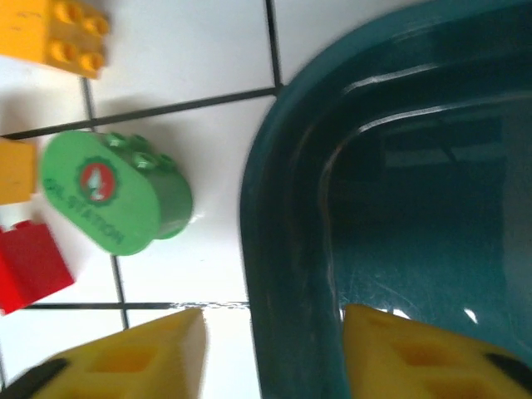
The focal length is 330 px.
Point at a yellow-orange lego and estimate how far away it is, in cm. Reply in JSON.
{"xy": [17, 155], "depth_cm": 17.0}
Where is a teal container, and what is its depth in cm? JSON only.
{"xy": [386, 199], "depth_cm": 13.4}
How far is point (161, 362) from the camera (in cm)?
6.2
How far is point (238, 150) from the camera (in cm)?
15.2
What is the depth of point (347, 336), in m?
0.082
